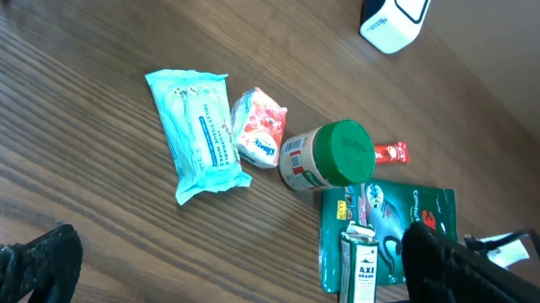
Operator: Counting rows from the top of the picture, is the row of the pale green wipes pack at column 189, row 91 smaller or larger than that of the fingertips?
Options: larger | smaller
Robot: smaller
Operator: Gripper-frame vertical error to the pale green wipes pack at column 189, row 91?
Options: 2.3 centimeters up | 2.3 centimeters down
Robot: 2.3 centimeters down
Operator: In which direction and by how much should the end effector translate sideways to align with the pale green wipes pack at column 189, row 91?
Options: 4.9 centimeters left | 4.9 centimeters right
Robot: 4.9 centimeters left
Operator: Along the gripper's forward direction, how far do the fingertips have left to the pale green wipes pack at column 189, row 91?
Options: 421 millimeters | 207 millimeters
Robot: 207 millimeters
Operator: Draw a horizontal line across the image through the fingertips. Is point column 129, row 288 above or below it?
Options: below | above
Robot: below
